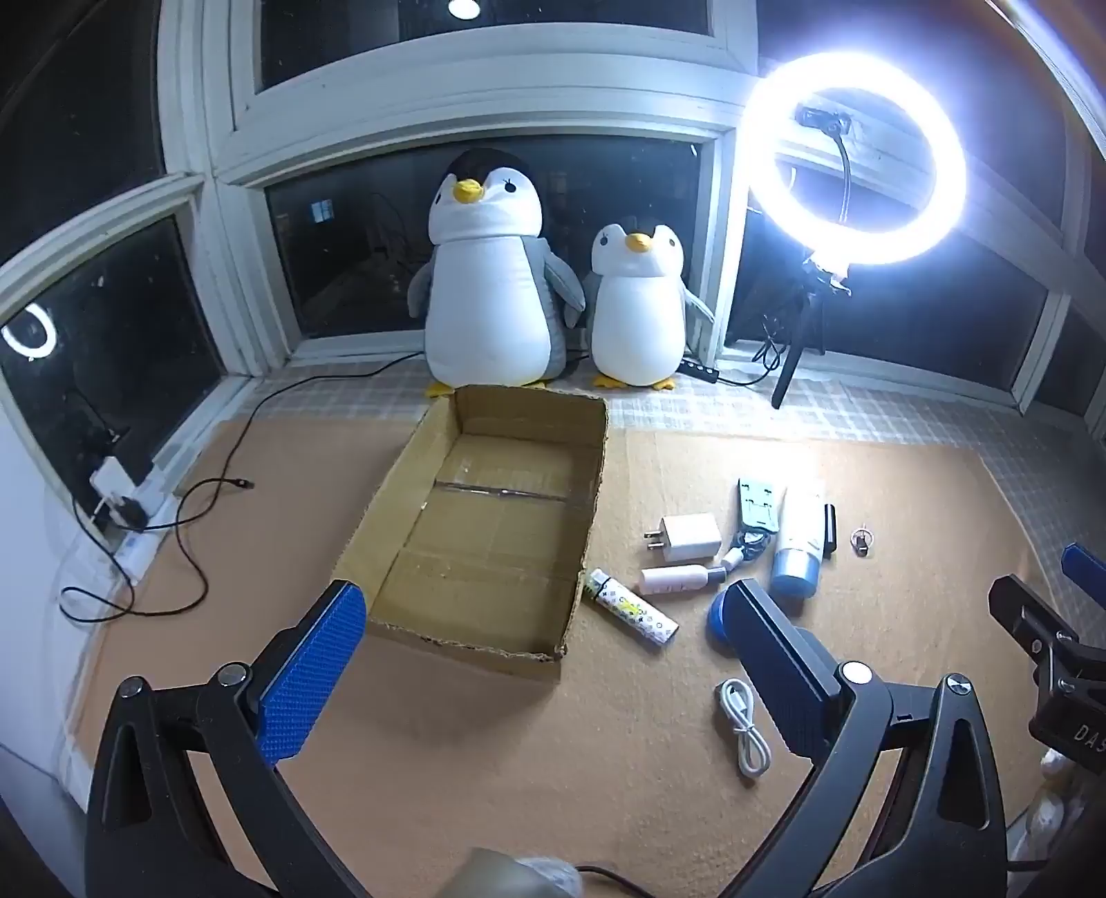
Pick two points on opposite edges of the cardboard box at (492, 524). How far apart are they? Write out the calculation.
True size ≈ 18.4 cm
Edge pixels: (371, 502), (587, 541)
Size in pixels = sqrt((587 - 371)^2 + (541 - 502)^2) = 219 px
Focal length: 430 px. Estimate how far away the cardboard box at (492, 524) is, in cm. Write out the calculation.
Depth = focal length * true size / size in pixels = 430 * 18.4 / 219 = 36.1 cm
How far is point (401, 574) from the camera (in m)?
0.34
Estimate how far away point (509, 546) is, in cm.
35.8
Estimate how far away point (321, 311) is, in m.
0.62
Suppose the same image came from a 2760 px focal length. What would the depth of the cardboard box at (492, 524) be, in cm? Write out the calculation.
Depth = focal length * true size / size in pixels = 2760 * 18.4 / 219 = 231.9 cm
